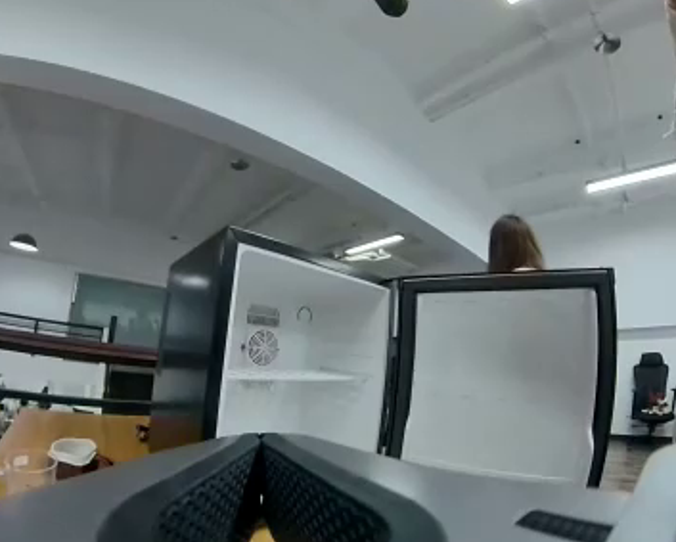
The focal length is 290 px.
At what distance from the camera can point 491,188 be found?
13.404ft

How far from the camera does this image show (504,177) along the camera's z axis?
3792 mm

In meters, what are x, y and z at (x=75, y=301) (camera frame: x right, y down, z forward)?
(-4.563, 0.482, 3.743)

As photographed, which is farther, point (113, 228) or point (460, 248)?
point (113, 228)

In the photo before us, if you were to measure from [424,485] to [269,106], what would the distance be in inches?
70.99

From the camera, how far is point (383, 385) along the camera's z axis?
0.595 metres

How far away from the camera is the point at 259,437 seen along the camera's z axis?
9.4cm

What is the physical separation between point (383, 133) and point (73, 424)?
2.656 m

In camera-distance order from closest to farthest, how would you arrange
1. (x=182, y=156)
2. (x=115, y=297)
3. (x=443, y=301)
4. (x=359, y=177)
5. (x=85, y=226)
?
(x=443, y=301)
(x=359, y=177)
(x=182, y=156)
(x=85, y=226)
(x=115, y=297)

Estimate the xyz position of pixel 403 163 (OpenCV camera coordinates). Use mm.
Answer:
(572, -905, 2469)

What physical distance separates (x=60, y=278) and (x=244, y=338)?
5.424 meters

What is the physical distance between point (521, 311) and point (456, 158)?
3.310 metres

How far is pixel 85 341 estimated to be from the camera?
762mm

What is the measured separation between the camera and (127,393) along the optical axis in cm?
304.7

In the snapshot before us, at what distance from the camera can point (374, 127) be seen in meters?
2.269

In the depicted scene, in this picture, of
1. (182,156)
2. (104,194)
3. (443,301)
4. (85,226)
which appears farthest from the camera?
(85,226)

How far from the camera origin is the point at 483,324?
541 millimetres

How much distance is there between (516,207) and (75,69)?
17.190 feet

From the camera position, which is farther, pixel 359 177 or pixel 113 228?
pixel 113 228

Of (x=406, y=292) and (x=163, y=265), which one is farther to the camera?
(x=163, y=265)

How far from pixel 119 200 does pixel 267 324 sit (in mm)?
4003

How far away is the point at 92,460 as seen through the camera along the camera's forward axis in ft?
1.087

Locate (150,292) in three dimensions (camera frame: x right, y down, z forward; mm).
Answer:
(-3539, 368, 4730)
